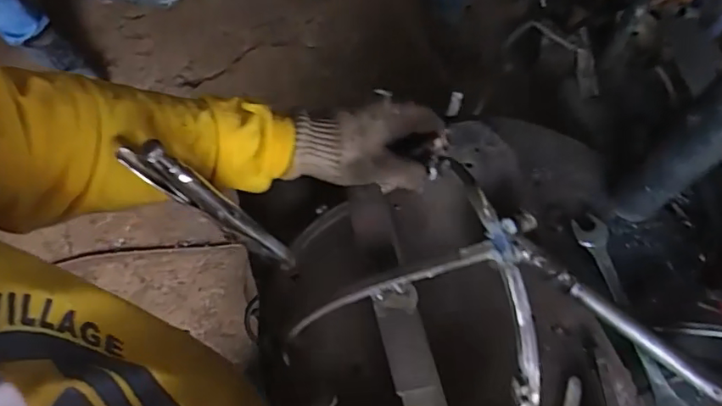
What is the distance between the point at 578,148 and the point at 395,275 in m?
0.30

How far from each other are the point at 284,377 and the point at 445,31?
54.95 inches

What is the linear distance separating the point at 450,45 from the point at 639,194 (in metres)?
1.24

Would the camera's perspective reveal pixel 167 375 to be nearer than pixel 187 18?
Yes

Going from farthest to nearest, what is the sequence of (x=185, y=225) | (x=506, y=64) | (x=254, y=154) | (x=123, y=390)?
(x=506, y=64), (x=185, y=225), (x=254, y=154), (x=123, y=390)

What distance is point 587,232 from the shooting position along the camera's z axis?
0.52 m

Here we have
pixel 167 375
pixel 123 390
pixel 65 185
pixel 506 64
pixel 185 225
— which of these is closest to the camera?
pixel 123 390

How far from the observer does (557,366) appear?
1.505 ft

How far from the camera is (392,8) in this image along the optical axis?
173.5cm

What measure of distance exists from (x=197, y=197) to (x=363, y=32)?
1.48m

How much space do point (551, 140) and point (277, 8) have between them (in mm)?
1414

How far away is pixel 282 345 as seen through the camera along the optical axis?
446 mm

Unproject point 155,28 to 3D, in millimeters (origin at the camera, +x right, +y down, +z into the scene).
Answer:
(-651, -555, 1723)

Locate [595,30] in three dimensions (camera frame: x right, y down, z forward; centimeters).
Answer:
(67.8, -50.1, 152.3)

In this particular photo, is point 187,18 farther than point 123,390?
Yes

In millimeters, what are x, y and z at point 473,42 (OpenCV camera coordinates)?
(343, -486, 1609)

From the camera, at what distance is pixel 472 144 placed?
0.55 metres

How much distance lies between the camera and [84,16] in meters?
1.73

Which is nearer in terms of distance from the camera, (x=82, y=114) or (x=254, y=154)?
(x=82, y=114)

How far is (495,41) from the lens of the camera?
1598 millimetres

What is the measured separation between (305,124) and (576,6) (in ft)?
4.54

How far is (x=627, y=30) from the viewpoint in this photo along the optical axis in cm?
136.4

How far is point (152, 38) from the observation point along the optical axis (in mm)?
1717
